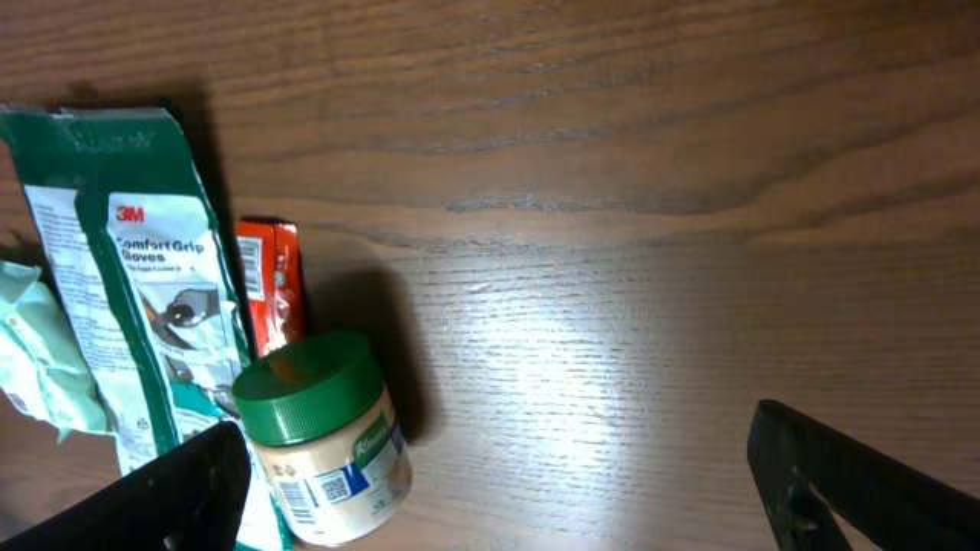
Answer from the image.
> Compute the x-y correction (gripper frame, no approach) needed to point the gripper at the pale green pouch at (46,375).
Go 0.275m to the left and 0.114m down.
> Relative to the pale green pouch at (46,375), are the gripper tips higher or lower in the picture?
In the picture, the gripper tips appear lower than the pale green pouch at (46,375).
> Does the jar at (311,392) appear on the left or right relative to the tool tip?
Should be left.
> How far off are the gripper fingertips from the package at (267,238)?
The gap is 0.200m.
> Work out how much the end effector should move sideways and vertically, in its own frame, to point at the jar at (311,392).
Shift 0.075m to the left and 0.063m down.
